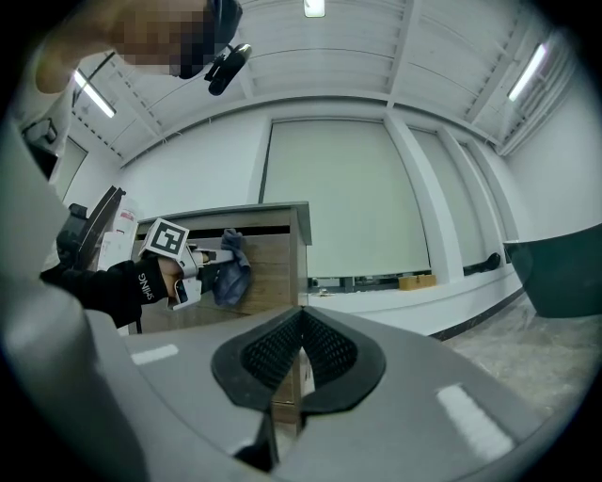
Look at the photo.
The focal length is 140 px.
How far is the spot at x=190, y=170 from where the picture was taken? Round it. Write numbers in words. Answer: One hundred twenty-three centimetres
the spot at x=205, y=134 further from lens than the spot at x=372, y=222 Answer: Yes
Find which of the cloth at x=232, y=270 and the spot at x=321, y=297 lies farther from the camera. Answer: The spot at x=321, y=297
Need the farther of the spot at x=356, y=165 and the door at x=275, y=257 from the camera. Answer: The spot at x=356, y=165
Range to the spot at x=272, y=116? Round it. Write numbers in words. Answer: One hundred fifty centimetres
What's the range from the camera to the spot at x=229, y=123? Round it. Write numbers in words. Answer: One hundred forty-four centimetres
